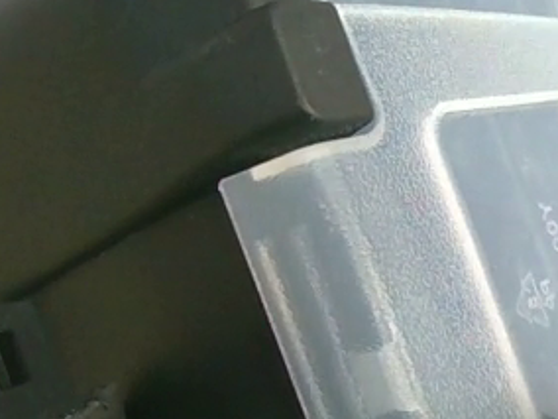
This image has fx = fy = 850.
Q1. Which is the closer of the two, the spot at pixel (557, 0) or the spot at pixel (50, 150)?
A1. the spot at pixel (50, 150)

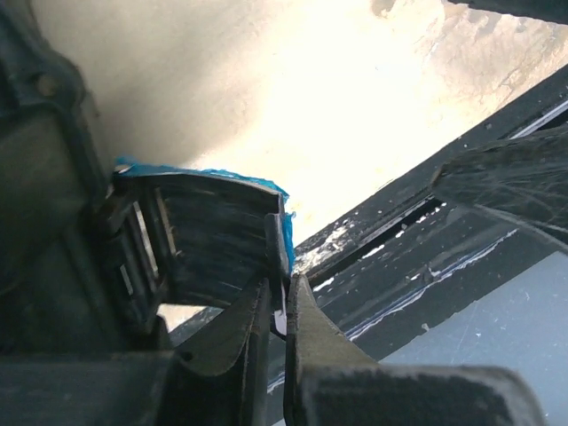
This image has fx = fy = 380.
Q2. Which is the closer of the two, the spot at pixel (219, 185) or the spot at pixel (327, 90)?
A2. the spot at pixel (219, 185)

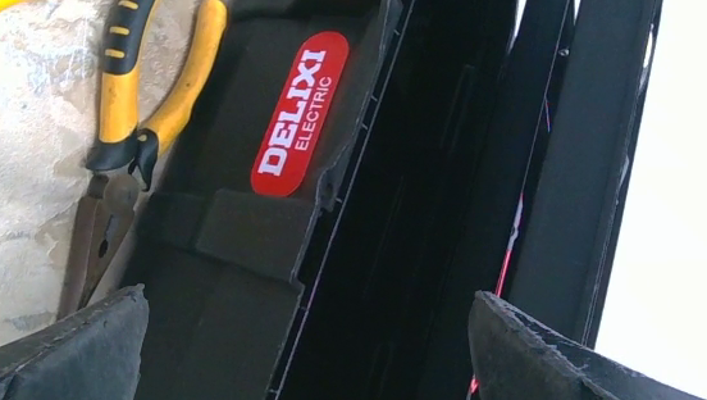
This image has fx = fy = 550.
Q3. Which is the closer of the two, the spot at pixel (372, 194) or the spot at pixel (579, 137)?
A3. the spot at pixel (579, 137)

